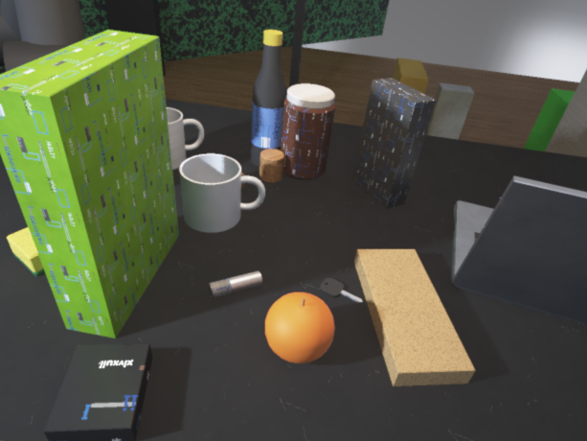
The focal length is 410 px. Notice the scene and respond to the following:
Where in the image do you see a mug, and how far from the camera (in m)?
(214, 198), 0.574 m

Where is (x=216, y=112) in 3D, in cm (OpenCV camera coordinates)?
(-17.9, -25.1, 96.2)

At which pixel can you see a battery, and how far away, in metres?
(235, 284), 0.507 metres

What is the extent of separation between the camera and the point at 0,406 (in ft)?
1.243

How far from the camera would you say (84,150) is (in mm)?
338

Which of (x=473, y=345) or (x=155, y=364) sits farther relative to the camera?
(x=473, y=345)

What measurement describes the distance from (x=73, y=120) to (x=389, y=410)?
1.272ft

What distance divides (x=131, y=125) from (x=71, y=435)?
0.285 m

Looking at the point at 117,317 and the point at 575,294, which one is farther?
the point at 575,294

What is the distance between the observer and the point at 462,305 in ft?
1.757

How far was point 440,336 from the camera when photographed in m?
0.458

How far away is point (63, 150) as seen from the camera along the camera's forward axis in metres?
0.313

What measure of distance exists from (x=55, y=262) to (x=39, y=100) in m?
0.166

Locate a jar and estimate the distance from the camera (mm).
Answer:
(306, 130), 689 mm

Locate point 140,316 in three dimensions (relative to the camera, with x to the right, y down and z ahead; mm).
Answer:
(-177, 111, 474)

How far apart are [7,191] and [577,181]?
41.27 inches

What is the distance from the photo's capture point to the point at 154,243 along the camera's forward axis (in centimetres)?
51.3

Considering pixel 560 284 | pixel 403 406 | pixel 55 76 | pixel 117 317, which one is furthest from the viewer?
pixel 560 284

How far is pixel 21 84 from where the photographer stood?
298mm

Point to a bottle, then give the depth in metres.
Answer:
(268, 99), 0.697 metres

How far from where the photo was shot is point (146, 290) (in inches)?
20.00
